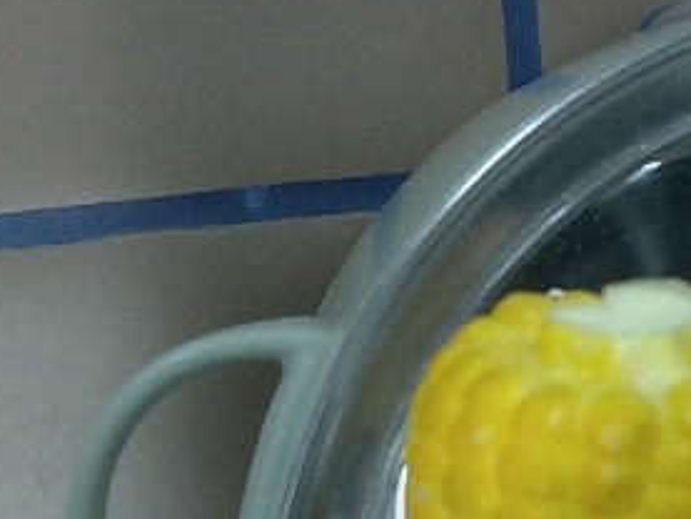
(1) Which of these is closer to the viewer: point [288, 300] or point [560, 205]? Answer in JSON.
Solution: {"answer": "point [560, 205]"}
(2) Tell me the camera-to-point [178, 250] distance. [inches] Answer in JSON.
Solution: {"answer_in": 12.9}
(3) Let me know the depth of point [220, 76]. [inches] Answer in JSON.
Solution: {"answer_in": 12.8}
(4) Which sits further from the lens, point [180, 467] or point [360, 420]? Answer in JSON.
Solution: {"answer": "point [180, 467]"}
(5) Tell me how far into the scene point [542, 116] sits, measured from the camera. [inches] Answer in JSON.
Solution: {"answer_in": 7.7}
